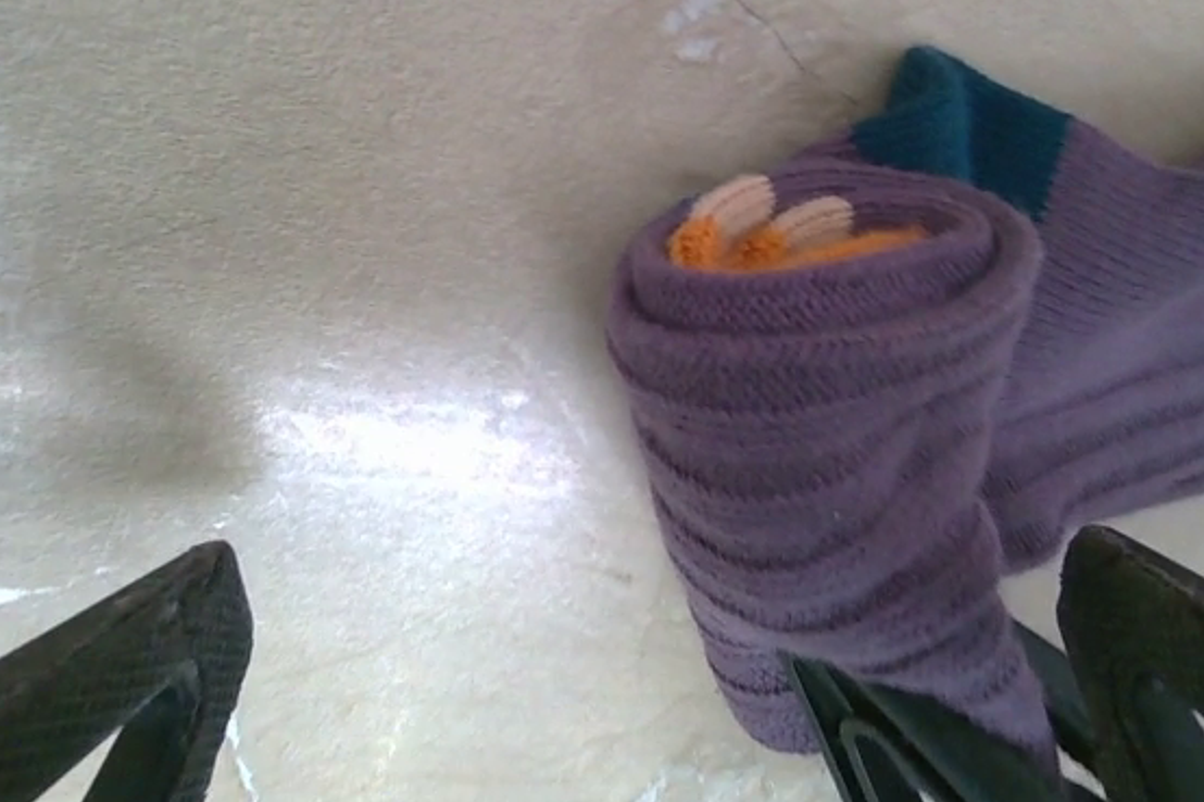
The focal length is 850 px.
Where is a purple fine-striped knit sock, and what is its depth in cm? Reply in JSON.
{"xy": [887, 431], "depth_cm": 8.9}
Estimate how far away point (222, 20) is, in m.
0.094
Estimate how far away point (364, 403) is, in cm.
11.5
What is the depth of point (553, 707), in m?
0.144
